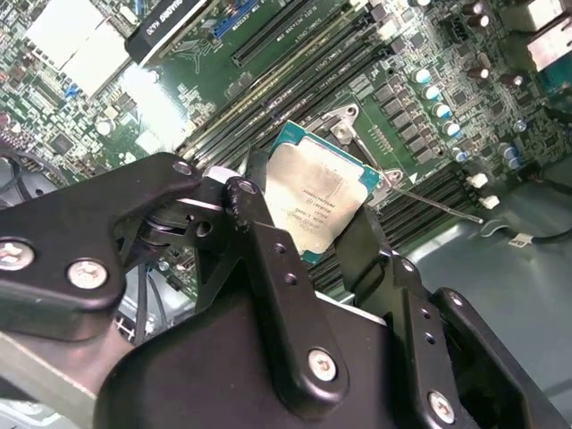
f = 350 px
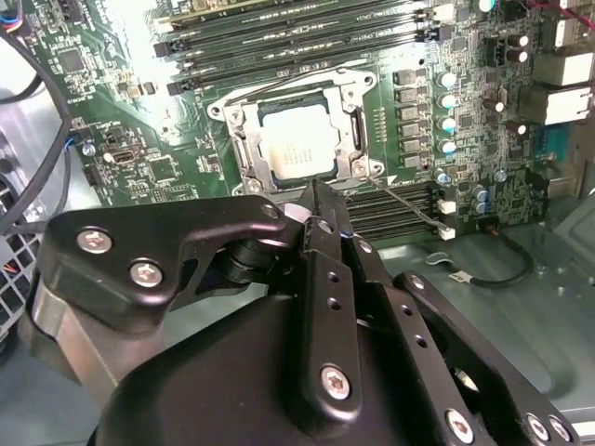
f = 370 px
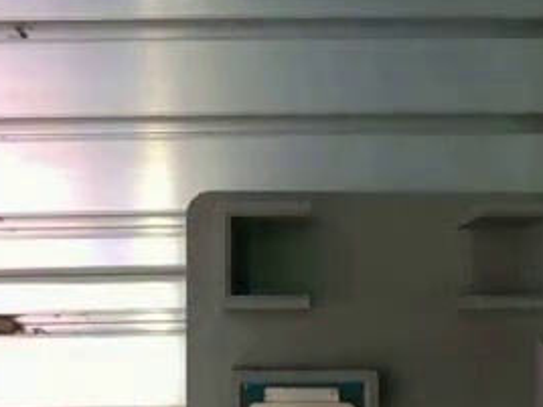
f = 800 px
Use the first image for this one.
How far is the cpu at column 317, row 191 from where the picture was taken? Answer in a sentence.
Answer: It's about 14.2 cm away.
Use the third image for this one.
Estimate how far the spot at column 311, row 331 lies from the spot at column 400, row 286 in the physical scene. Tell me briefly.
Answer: 4.0 cm
